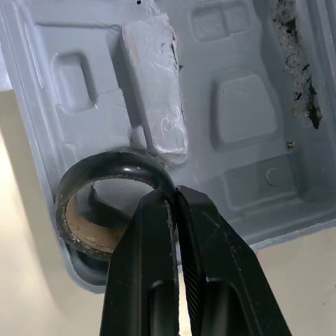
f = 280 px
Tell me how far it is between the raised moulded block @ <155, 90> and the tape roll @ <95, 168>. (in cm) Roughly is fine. 4 cm.
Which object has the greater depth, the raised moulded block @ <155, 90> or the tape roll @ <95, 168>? The raised moulded block.
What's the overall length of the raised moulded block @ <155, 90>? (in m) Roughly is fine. 0.06 m.
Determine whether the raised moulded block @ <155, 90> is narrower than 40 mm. Yes.
